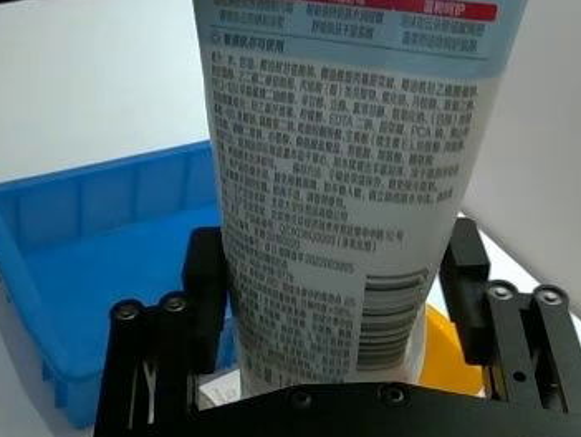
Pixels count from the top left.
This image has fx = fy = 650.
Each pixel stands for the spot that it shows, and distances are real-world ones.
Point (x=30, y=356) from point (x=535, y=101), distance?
Between point (x=30, y=356) and point (x=535, y=101), the distance is 17.8 inches.

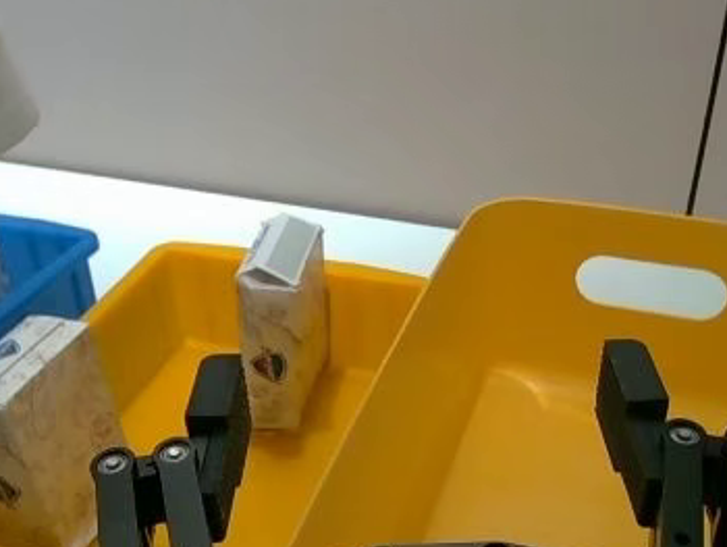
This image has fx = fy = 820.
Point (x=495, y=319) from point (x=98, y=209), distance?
Between point (x=495, y=319) and point (x=98, y=209), the distance is 15.1 inches.

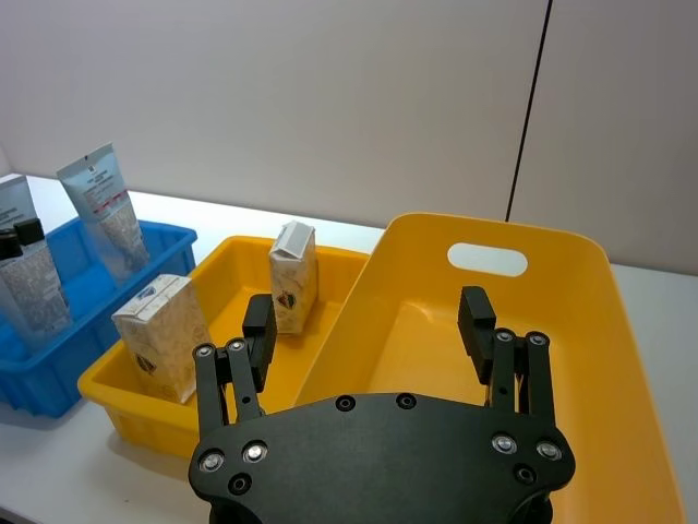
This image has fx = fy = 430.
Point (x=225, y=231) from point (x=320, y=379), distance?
Between point (x=225, y=231) and point (x=320, y=379), the distance is 16.6 inches.

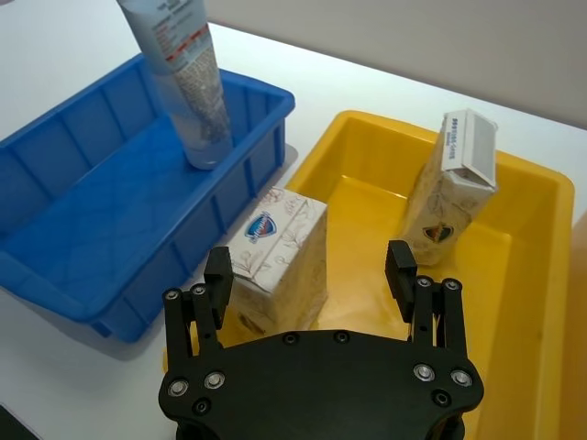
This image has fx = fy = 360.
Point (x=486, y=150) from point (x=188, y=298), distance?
Between point (x=486, y=150) and point (x=188, y=298), the distance is 7.4 inches.

